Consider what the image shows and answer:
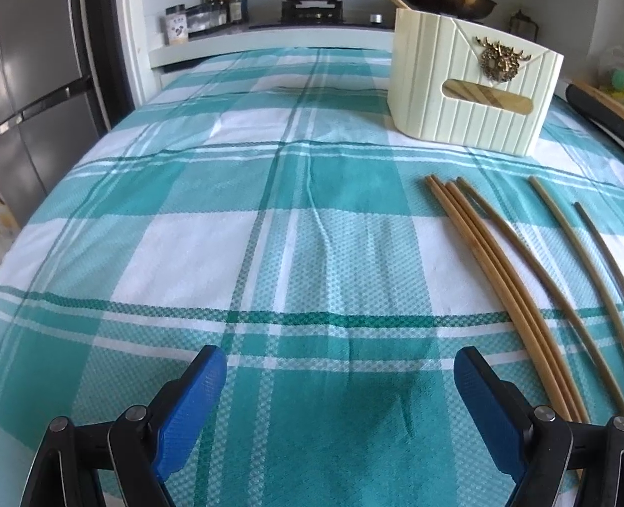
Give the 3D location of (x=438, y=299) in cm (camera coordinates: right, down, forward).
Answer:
(6.4, 2.3, 14.5)

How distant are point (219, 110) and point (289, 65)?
23.9 centimetres

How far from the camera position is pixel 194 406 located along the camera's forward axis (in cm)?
8.5

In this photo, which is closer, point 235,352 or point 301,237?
point 235,352

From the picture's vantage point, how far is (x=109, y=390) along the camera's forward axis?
11.3 centimetres

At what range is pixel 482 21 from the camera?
855 millimetres

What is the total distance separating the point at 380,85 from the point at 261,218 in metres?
0.325

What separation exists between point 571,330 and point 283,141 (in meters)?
0.263

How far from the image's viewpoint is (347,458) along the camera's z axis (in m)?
0.096

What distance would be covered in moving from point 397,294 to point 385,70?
0.466m

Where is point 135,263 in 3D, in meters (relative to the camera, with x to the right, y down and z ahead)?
(-0.109, 0.005, 0.168)

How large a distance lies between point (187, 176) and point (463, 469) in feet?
0.857

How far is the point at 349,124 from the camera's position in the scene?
286 mm

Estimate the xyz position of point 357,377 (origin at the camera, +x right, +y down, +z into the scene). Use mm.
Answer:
(18, 51, 120)

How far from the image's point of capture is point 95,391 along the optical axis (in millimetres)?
112

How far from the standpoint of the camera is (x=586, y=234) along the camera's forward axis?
0.176 metres

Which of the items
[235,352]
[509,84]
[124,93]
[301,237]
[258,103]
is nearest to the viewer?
[235,352]

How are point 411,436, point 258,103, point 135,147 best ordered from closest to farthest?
point 411,436 → point 135,147 → point 258,103

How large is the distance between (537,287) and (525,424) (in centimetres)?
11.8

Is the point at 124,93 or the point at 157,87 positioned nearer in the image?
the point at 124,93

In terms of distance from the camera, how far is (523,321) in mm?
125

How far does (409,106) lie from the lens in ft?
0.826

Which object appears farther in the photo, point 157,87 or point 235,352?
point 157,87
